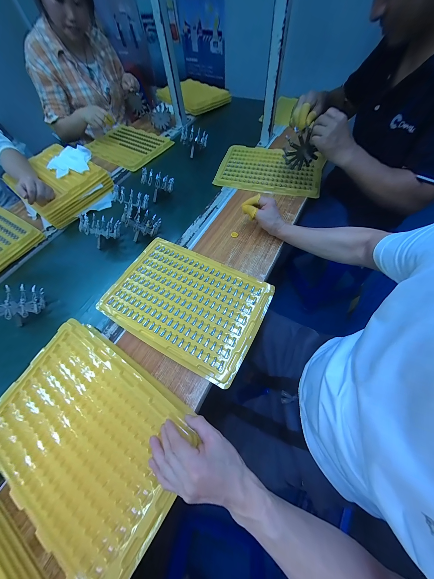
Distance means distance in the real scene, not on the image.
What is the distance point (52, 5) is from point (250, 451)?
5.745 ft

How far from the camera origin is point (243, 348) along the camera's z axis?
40.5 cm

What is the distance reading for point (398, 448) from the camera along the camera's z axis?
20.7 cm

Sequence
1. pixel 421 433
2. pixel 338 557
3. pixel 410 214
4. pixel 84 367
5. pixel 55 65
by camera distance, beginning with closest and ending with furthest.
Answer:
pixel 421 433 → pixel 338 557 → pixel 84 367 → pixel 410 214 → pixel 55 65

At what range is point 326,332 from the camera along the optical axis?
128.8 centimetres

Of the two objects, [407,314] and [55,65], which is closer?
[407,314]

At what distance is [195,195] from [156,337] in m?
0.819

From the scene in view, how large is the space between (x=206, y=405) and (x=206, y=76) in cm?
279.7

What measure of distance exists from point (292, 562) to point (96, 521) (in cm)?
28.7

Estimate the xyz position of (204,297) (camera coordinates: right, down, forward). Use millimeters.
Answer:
(-31, 21, 471)

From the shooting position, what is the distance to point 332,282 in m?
1.224

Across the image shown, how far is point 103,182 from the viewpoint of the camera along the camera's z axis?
70.5 cm

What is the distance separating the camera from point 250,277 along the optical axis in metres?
0.489

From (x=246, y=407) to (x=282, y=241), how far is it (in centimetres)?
50.6

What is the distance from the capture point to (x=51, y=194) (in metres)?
0.640

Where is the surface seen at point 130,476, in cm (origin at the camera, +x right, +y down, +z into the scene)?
(-13.8, 30.0, 30.7)

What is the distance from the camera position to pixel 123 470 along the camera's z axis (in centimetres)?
31.1

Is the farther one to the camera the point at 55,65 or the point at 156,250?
the point at 55,65

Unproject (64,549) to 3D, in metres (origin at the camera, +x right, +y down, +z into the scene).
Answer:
(-0.228, 0.390, 0.287)

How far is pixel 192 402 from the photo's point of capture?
1.279 ft

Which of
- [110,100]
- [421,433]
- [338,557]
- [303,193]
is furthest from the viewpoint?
[110,100]

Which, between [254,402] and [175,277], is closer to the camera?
[175,277]

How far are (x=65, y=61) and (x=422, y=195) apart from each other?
1.523m
